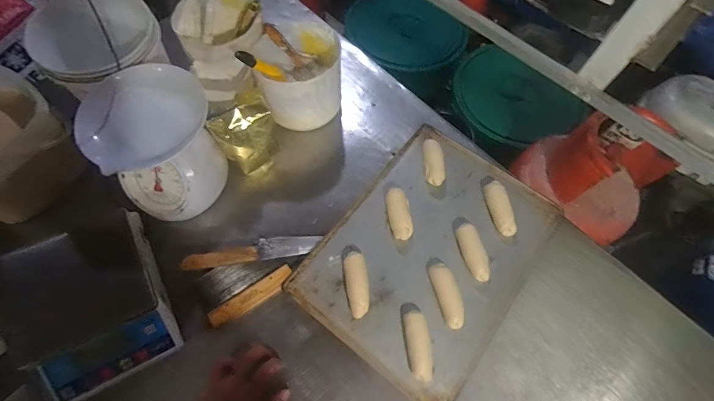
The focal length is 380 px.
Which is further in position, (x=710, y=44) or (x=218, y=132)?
(x=710, y=44)

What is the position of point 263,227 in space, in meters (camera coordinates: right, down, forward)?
(-0.177, 0.052, 0.717)

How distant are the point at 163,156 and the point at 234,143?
126 mm

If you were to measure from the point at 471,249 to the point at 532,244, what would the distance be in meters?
0.145

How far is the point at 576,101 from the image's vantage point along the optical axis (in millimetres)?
1149

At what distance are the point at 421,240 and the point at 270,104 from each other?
0.379 meters

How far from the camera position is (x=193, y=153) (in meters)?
0.649

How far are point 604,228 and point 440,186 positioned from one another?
405 mm

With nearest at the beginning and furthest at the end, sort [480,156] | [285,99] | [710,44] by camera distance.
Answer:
[285,99] < [480,156] < [710,44]

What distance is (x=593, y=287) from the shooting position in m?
0.694

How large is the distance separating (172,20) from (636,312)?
3.331 feet

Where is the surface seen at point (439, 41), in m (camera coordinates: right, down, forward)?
(0.283, -0.544, 1.289)

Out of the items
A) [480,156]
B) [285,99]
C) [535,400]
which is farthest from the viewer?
[480,156]

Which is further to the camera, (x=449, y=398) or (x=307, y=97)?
(x=307, y=97)

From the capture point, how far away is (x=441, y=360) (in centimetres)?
61.5

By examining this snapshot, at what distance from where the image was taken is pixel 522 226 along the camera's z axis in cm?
71.5

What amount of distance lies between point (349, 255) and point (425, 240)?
14.9 centimetres

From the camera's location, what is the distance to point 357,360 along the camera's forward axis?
1.995 feet

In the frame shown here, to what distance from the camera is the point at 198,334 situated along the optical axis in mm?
625

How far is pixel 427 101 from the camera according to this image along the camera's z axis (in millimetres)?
1341

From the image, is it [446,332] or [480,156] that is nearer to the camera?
[446,332]

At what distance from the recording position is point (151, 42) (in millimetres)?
667

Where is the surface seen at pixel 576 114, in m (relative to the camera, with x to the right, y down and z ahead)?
(0.672, -0.265, 1.157)
